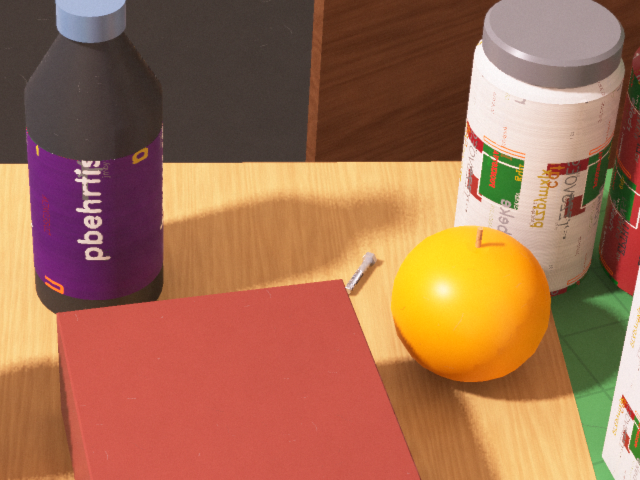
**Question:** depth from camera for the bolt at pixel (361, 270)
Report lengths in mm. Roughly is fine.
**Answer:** 914 millimeters.

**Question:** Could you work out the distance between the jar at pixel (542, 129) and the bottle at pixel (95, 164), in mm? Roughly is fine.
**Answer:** 200 millimeters.

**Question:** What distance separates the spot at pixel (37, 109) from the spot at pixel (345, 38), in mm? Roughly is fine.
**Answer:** 848 millimeters.

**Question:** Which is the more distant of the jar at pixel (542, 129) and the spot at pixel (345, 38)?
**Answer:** The spot at pixel (345, 38).

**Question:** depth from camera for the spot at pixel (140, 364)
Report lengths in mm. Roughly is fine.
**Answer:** 774 millimeters.

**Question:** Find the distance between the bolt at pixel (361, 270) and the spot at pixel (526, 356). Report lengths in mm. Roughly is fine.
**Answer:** 110 millimeters.

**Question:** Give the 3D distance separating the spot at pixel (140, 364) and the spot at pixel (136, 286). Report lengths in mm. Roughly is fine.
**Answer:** 106 millimeters.

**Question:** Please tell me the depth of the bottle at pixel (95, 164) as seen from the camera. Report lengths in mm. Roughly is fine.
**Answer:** 823 millimeters.

